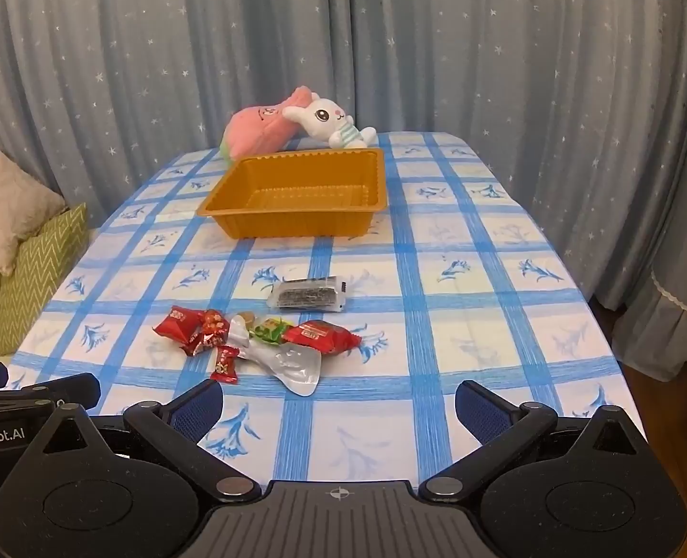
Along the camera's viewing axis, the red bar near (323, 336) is 31.9 centimetres out.
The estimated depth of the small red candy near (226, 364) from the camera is 33.0 centimetres.
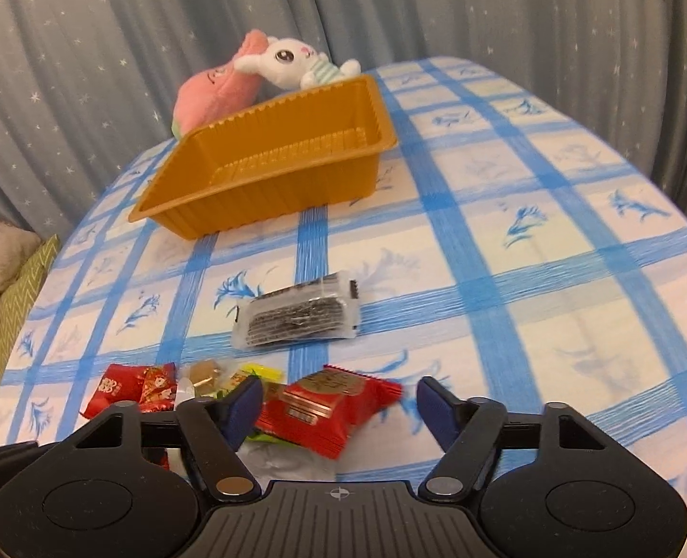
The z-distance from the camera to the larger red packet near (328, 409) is 15.0 centimetres.
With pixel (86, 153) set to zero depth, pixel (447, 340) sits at -57.0 centimetres.
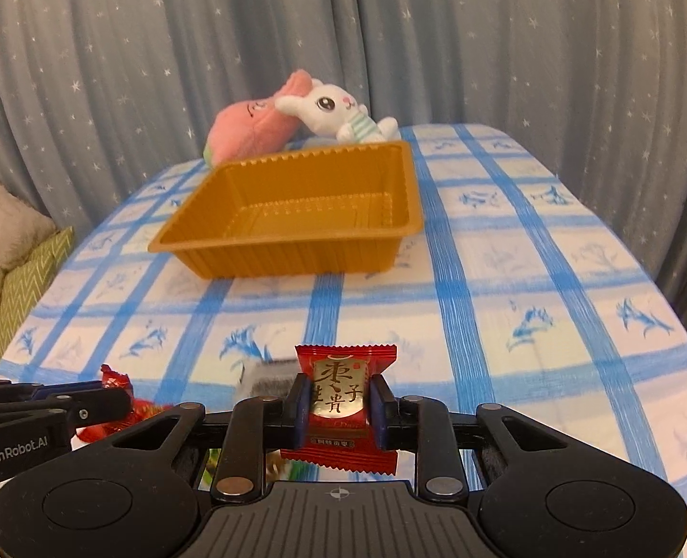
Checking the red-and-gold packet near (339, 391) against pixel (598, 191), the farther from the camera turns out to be pixel (598, 191).
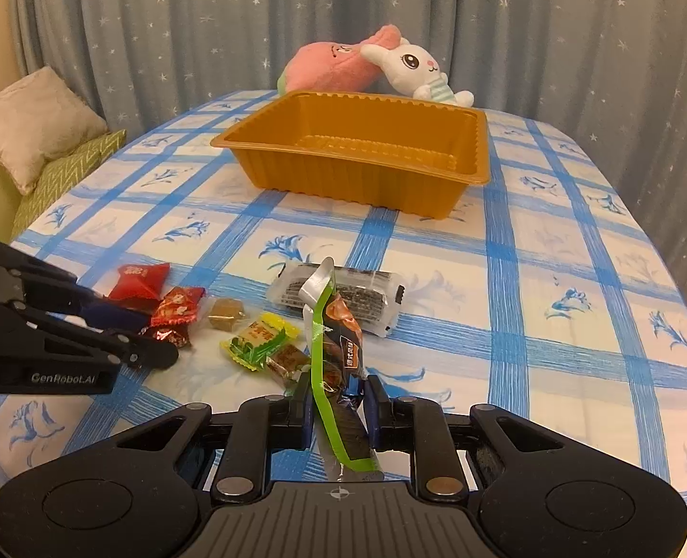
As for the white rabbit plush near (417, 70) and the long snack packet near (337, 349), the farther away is the white rabbit plush.
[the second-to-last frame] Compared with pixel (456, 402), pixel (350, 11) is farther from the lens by 37.8 centimetres.
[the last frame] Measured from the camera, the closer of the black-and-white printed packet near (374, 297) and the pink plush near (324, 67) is the black-and-white printed packet.
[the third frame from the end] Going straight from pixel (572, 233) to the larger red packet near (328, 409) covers 22.1 centimetres.
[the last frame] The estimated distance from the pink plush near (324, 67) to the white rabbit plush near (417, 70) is 15.3 centimetres.
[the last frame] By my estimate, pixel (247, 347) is 20.7 centimetres from the camera.
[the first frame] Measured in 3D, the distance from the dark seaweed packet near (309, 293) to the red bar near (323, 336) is 8.7 centimetres.
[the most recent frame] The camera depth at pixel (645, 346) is 21.0 centimetres.
